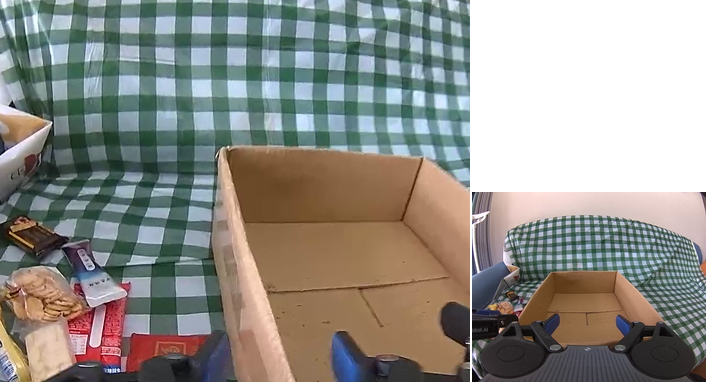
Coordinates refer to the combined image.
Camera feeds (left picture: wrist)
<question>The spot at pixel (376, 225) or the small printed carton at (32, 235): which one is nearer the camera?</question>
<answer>The small printed carton at (32, 235).</answer>
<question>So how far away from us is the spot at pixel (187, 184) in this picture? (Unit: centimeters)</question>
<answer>64.2 centimeters.</answer>
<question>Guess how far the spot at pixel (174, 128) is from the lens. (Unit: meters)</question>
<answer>0.618 meters.</answer>
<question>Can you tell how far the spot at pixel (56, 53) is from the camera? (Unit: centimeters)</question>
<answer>55.0 centimeters.</answer>
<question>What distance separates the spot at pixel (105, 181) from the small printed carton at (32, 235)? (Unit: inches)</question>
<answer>7.6 inches.</answer>
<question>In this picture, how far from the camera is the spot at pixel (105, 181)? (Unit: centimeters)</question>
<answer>62.5 centimeters.</answer>
